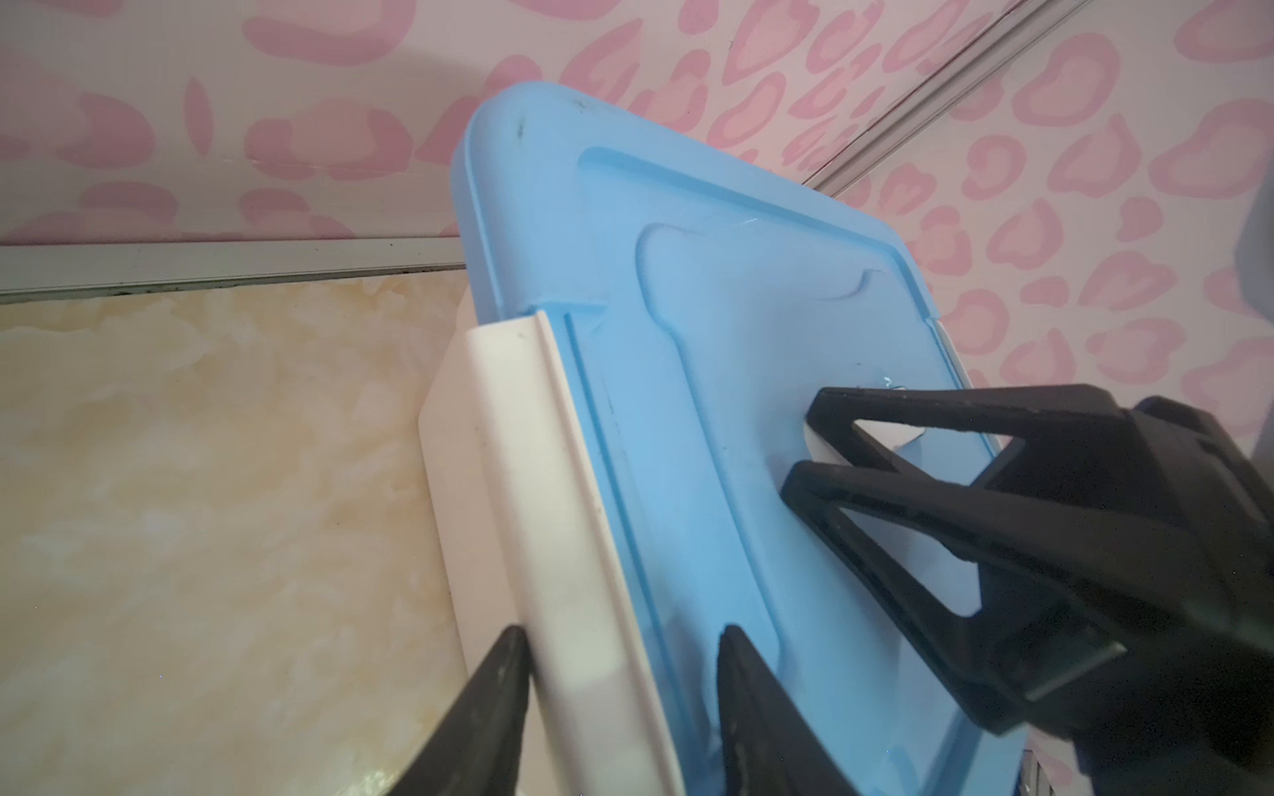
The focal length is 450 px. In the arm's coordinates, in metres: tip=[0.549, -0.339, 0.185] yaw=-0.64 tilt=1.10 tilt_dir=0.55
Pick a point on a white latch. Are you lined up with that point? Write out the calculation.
White latch: pixel (525, 442)
Going straight down, the gripper lands at: (616, 654)
Offset right in the picture ≈ -0.028 m
Offset up in the picture ≈ 0.036 m
Picture right, in the arm's axes = (cos(yaw), sin(yaw)) = (cos(-0.64), sin(-0.64)) = (0.802, -0.597)
Picture up, in the arm's axes = (-sin(yaw), cos(yaw)) = (0.597, 0.802)
Move = offset right * picture right + offset up * picture up = -0.028 * (0.802, -0.597) + 0.036 * (0.597, 0.802) = (-0.001, 0.046) m
Goal = tip + move = (0.549, -0.339) + (-0.001, 0.046) = (0.548, -0.293) m
Length of the move = sqrt((-0.001)^2 + 0.046^2) = 0.046 m
Lined up (within 0.02 m)? 0.046 >= 0.02, so no
